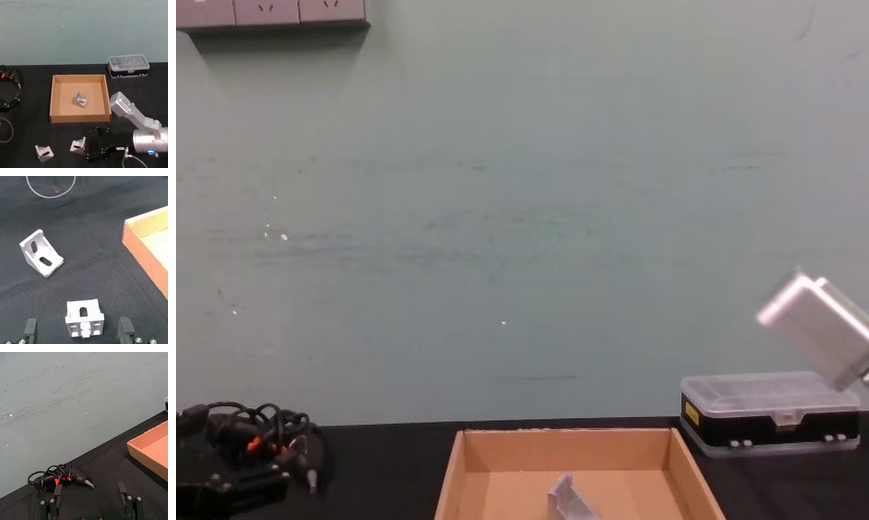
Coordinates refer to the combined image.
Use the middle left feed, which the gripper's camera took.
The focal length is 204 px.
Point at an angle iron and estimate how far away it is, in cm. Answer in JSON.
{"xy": [84, 318], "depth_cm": 18.3}
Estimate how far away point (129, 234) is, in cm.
26.5
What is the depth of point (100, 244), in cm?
29.4
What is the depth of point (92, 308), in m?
0.223
